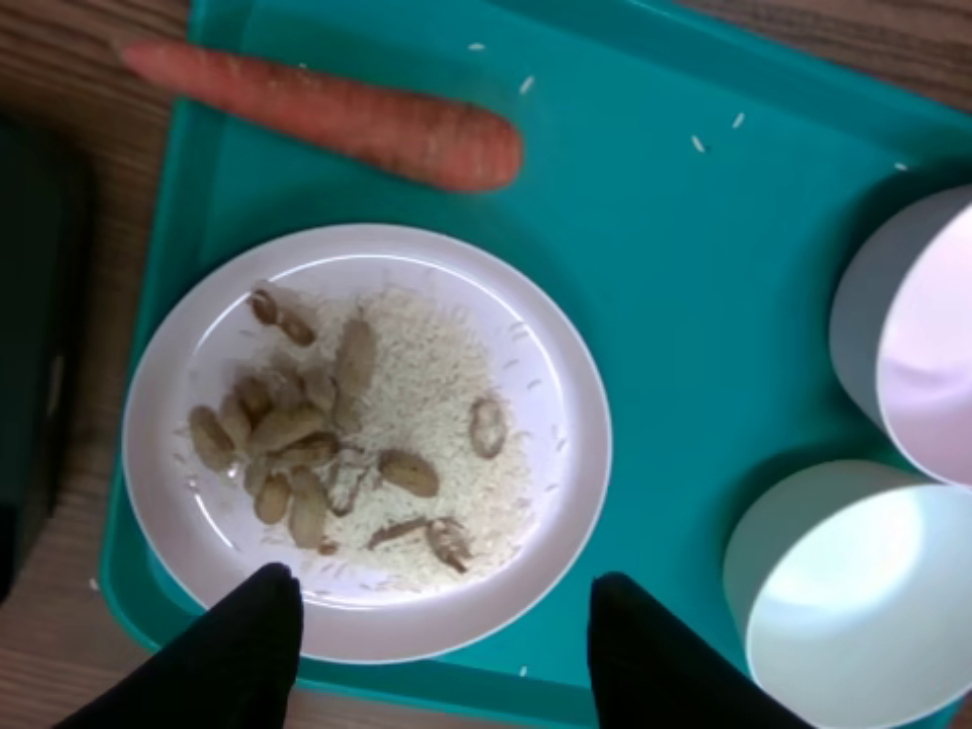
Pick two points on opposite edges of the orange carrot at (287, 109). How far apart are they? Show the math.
Actual size ~ 12.0 cm
Edge pixels: (147, 80), (521, 160)
Size in pixels = sqrt((521 - 147)**2 + (160 - 80)**2) = 382 px
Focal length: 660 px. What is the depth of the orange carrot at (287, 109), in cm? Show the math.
Depth = focal length * actual size / size in pixels = 660 * 12.0 / 382 = 20.7 cm
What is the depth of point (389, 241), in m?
0.24
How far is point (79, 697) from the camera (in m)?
0.30
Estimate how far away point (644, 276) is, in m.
0.26
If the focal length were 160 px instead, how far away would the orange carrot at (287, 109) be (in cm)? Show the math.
Depth = focal length * actual size / size in pixels = 160 * 12.0 / 382 = 5.0 cm
